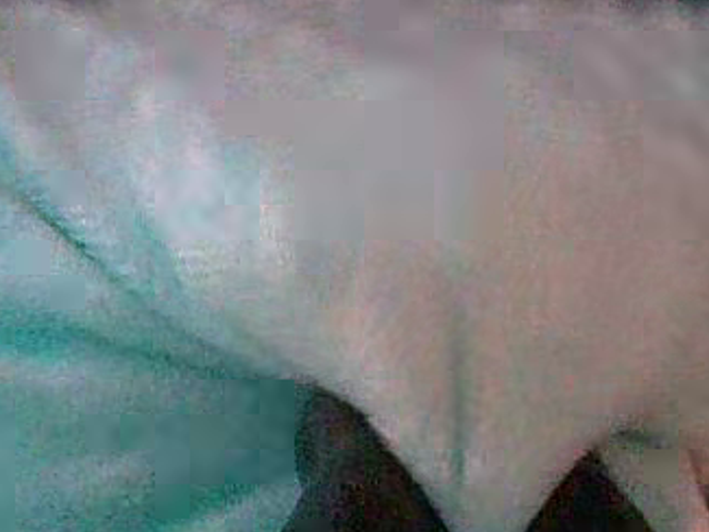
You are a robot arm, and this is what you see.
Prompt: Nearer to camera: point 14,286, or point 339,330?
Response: point 339,330

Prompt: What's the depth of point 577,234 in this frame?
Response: 8.4 cm

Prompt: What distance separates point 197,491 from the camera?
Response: 10.0 cm

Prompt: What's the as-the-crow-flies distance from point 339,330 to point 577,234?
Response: 2.5 cm

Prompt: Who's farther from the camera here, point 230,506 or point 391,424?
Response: point 230,506

